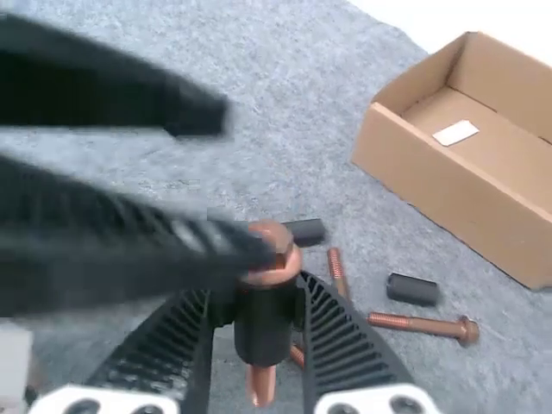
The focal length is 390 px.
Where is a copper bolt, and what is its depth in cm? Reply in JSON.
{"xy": [464, 329], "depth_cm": 26.8}
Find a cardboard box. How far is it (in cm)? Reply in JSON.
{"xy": [484, 185], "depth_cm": 27.8}
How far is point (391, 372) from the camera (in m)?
0.084
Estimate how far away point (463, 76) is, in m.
0.424
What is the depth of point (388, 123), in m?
0.306
